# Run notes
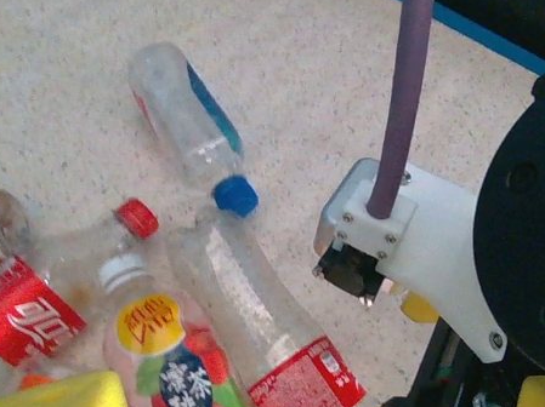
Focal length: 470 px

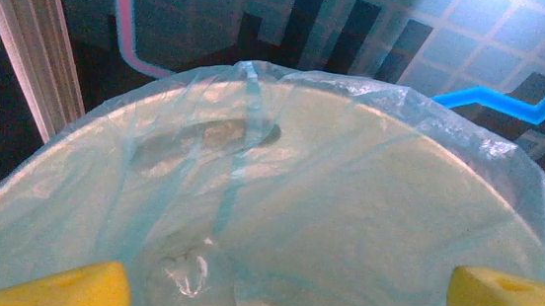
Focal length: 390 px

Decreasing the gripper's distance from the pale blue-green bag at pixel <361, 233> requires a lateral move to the right.
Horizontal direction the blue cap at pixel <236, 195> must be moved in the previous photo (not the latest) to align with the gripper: right.
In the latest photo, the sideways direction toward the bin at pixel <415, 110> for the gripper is right.
